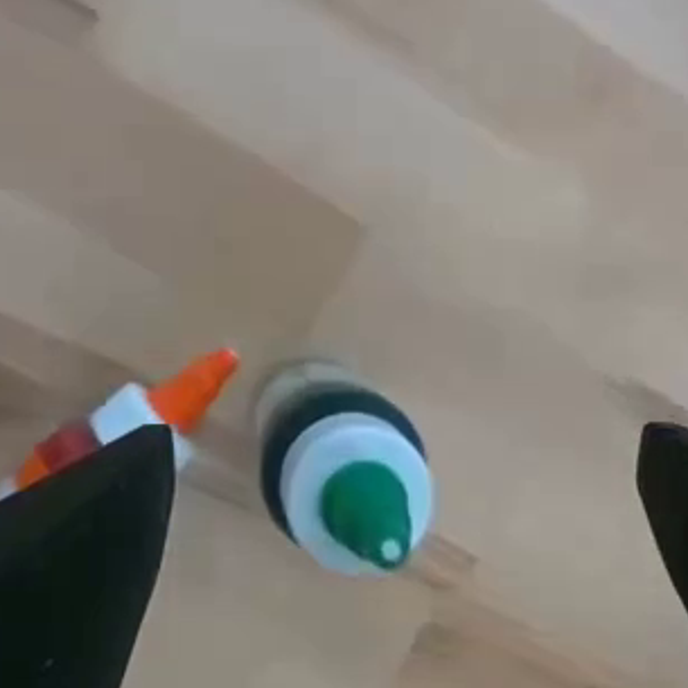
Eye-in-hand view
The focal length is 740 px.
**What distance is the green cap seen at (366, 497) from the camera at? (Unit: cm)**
Around 12 centimetres.

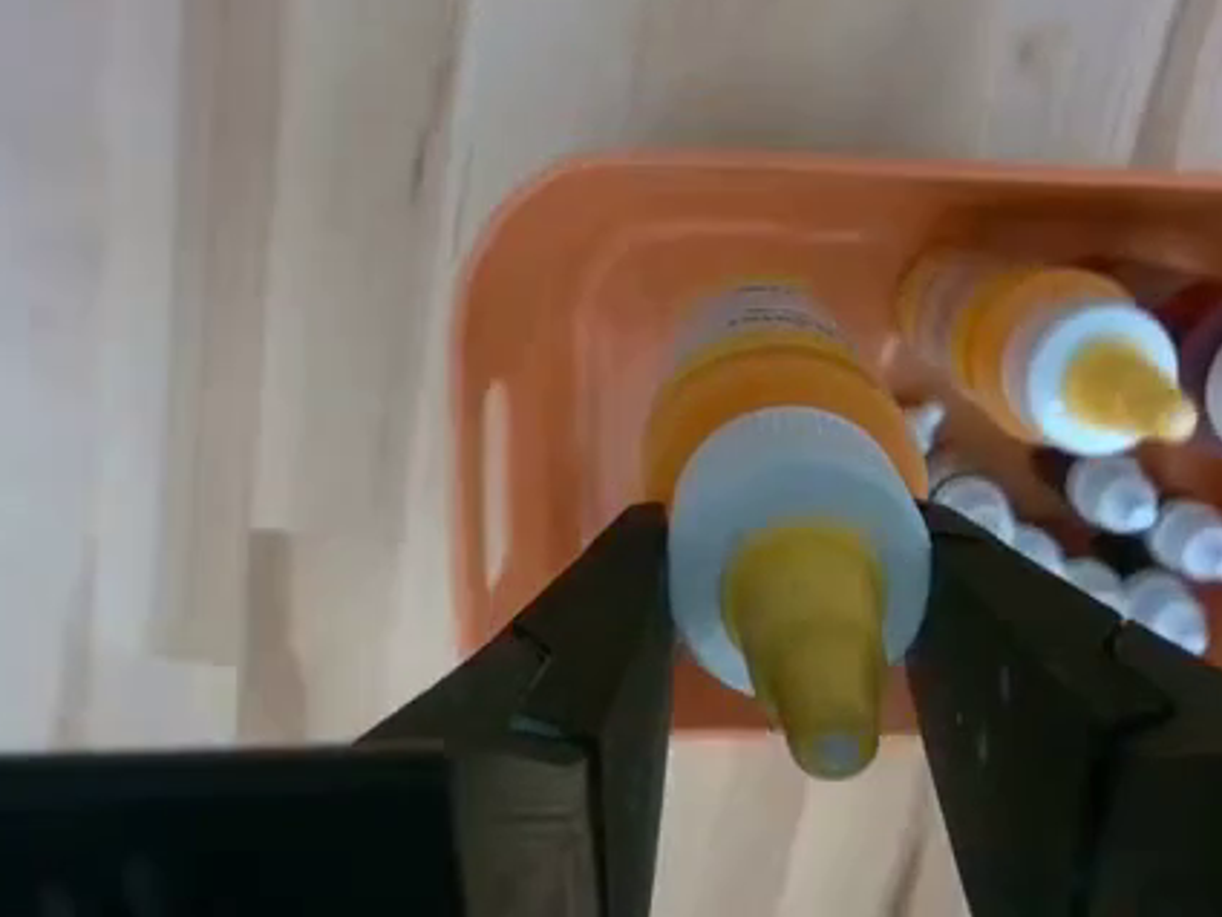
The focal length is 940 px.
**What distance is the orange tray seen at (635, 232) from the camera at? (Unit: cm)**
Around 25 centimetres.

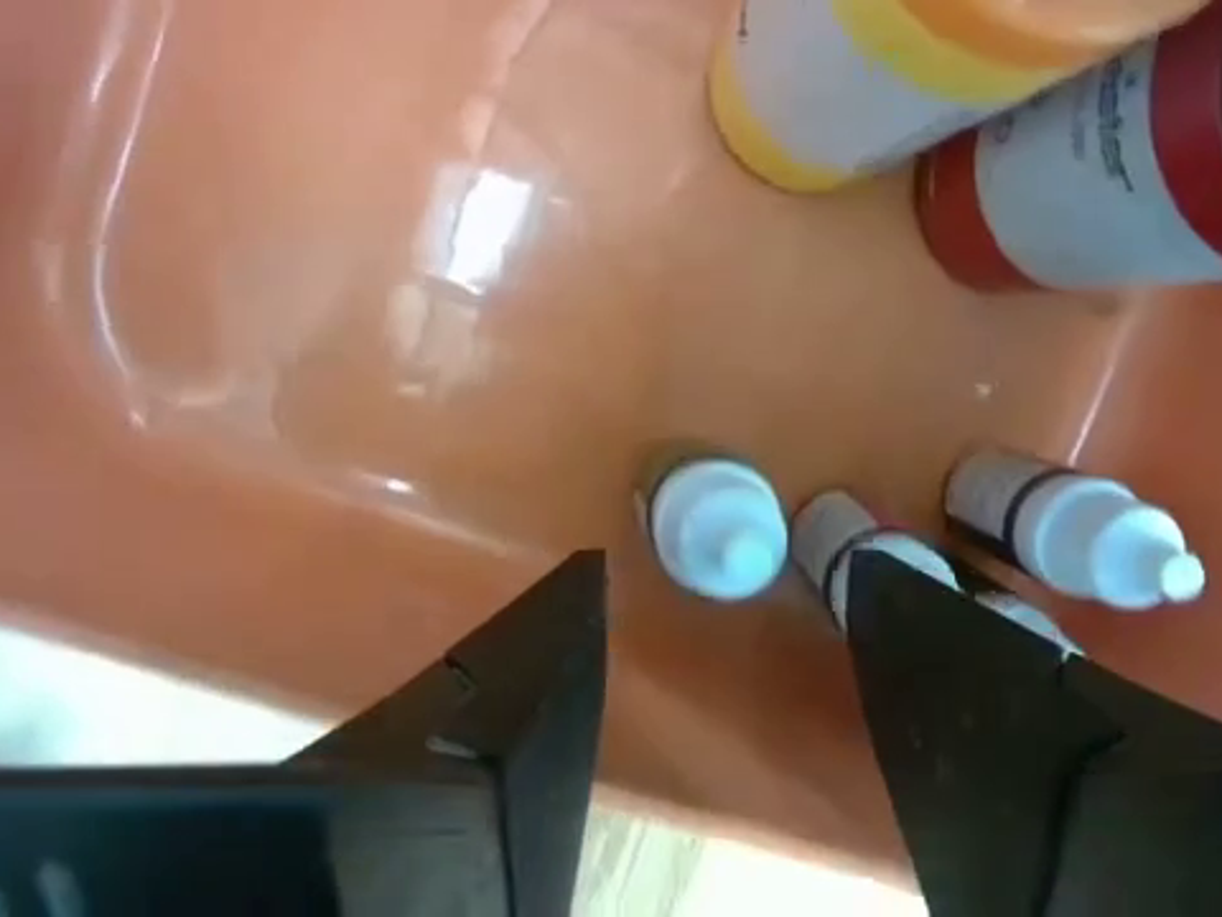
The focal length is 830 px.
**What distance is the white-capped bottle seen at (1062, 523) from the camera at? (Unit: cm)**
Around 12 centimetres.

